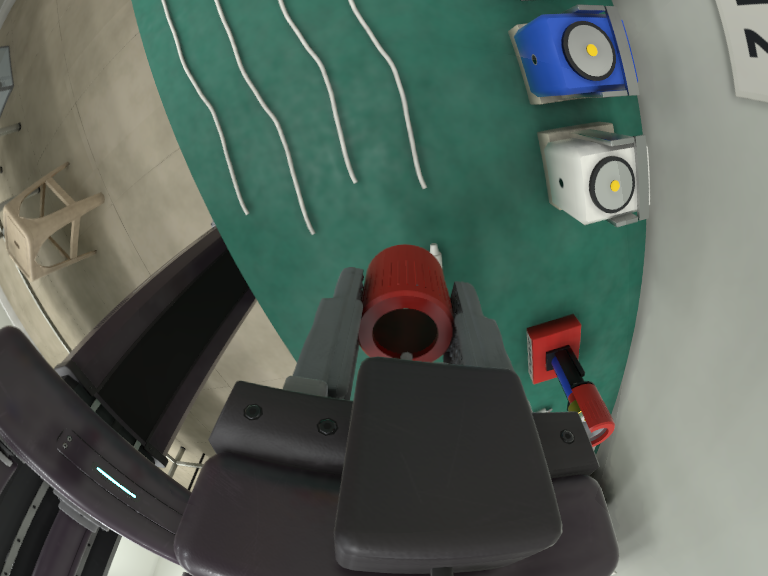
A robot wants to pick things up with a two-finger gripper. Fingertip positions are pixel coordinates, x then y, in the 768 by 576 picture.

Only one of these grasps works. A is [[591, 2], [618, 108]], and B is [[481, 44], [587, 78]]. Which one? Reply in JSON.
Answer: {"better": "A", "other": "finger_hits_object"}

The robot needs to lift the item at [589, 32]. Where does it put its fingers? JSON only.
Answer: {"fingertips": [[561, 0], [587, 112]]}

